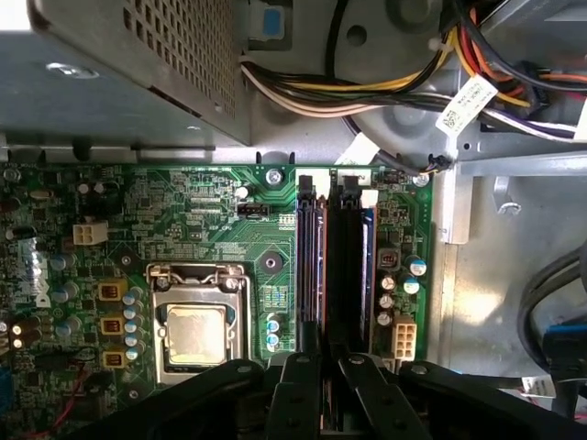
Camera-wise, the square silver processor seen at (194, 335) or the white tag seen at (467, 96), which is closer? The white tag
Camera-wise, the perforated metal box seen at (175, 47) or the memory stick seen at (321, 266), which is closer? The perforated metal box
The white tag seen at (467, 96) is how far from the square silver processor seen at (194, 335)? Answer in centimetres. 16.8 centimetres
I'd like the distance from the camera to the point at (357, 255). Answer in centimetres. 16.3 centimetres
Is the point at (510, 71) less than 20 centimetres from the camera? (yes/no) Yes
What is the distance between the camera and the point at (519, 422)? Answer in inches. 3.1 inches
